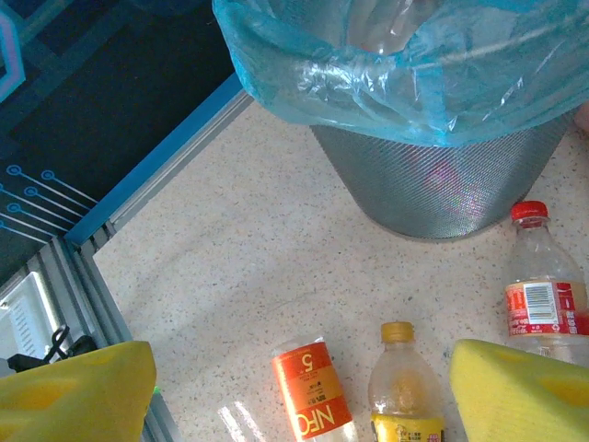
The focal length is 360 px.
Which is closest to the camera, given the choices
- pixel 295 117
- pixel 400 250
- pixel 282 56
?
pixel 282 56

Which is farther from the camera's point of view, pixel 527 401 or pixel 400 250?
pixel 400 250

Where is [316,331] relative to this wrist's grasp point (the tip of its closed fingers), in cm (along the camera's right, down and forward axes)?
(2.2, 8.6, 31.5)

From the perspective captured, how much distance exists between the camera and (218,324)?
453mm

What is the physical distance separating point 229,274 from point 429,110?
364 mm

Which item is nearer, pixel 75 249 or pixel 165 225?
pixel 165 225

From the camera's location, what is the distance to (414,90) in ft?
0.518

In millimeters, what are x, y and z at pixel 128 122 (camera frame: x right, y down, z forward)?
(-276, -169, 591)

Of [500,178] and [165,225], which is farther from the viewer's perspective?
[165,225]

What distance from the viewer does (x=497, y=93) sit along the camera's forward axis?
15.8cm

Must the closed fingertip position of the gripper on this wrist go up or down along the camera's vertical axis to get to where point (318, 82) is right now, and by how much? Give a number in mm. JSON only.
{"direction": "up", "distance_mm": 106}

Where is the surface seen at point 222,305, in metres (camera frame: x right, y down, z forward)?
(-0.094, 0.103, 0.462)

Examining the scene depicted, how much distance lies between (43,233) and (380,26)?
0.623m

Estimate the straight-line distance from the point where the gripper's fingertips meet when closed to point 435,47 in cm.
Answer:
13.3

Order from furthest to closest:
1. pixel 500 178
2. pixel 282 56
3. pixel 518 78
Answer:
1. pixel 500 178
2. pixel 282 56
3. pixel 518 78

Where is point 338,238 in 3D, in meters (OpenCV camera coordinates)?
(0.052, 0.016, 0.443)

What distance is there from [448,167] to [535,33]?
102 millimetres

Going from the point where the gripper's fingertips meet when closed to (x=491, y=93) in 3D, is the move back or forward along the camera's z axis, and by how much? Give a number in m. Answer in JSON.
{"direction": "forward", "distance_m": 0.065}

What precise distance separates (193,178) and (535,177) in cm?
45.1

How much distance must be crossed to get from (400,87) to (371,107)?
1.9 cm

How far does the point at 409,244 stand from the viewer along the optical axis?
1.348 ft

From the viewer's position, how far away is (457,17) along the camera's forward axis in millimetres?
144

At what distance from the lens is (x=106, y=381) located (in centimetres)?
7.2

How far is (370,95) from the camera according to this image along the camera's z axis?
0.548ft

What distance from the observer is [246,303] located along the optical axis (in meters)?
0.451

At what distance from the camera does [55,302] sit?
56.9cm

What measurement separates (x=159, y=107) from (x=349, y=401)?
534 millimetres
